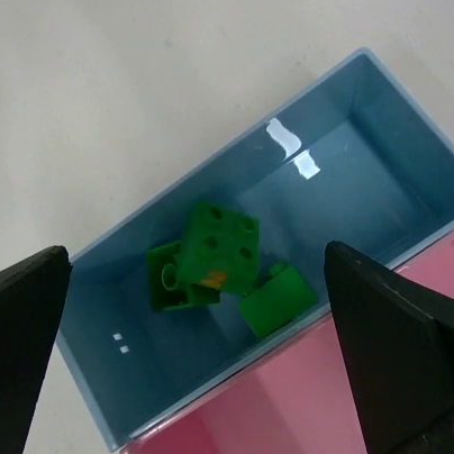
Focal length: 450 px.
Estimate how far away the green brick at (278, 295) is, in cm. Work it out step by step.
Actual size ~ 3.1 cm
Edge pixels: (244, 318), (302, 280)
Size in the image = sqrt((302 - 244)**2 + (318 - 280)**2) = 69 px
Depth = focal length * actual size / size in the image = 450 * 3.1 / 69 = 20.2 cm
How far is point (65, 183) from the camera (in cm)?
27.3
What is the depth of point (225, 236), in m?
0.200
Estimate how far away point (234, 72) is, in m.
0.259
